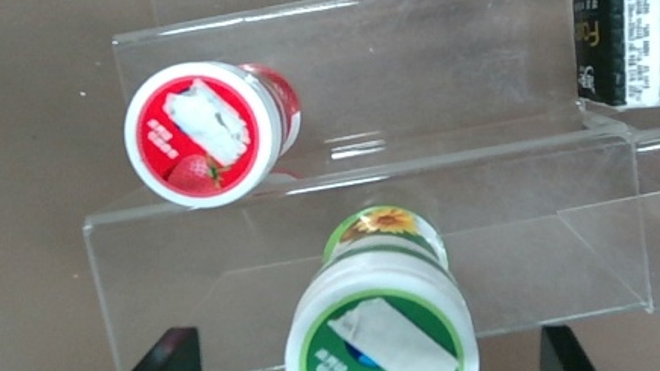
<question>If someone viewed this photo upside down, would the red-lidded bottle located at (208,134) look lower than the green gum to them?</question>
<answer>yes</answer>
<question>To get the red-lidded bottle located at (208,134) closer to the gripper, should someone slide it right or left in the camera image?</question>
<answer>right</answer>
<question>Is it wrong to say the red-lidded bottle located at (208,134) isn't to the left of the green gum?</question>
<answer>yes</answer>
